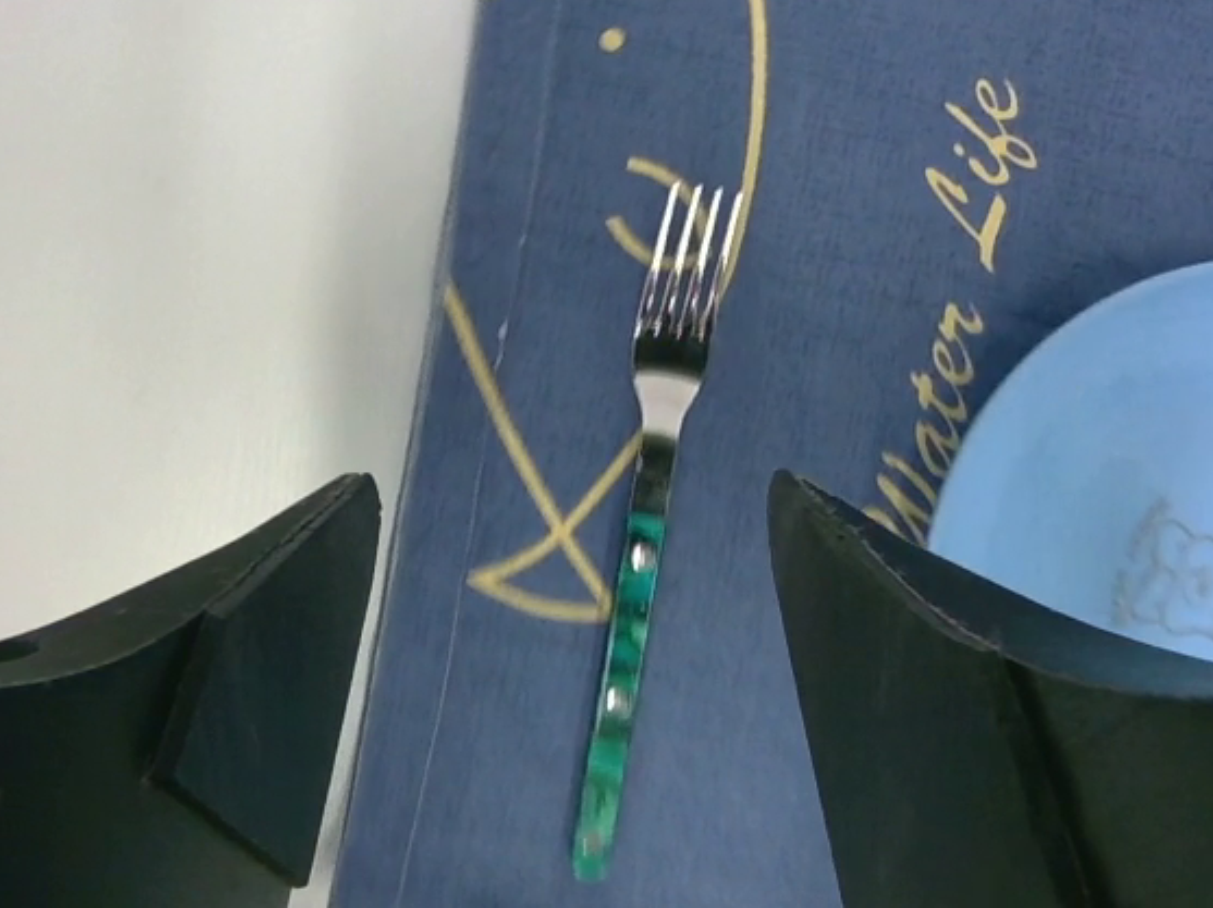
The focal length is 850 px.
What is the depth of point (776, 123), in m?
0.261
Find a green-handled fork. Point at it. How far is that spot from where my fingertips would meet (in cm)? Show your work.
Where the fingertips would meet: at (569, 496), depth ≈ 14.9 cm
Green-handled fork: at (680, 297), depth ≈ 26.1 cm
Forward = object depth − fingertip depth = 26.1 − 14.9 = 11.2 cm
Right of the fingertips ≈ 3.5 cm
Down from the fingertips ≈ -4.7 cm
Straight-line distance = √(forward² + right² + down²) = √(11.2² + 3.5² + (-4.7)²) = 12.6 cm
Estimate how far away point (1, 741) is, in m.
0.054
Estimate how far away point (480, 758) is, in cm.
26.2
